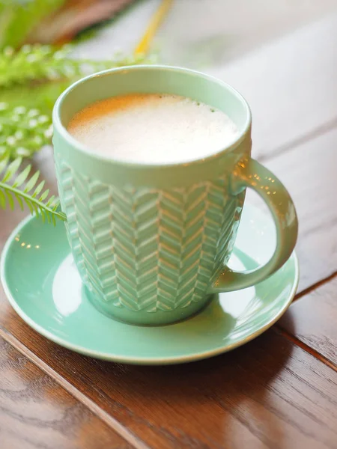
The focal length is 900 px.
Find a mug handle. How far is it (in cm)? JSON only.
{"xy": [279, 217], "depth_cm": 38.6}
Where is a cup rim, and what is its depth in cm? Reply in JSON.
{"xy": [147, 165], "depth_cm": 36.6}
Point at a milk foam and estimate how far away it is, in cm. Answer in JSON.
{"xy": [153, 129], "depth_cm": 41.4}
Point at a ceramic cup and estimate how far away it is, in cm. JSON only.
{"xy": [161, 206], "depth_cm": 37.5}
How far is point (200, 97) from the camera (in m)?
0.43
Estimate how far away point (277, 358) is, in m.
0.41
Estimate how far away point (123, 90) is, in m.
0.43
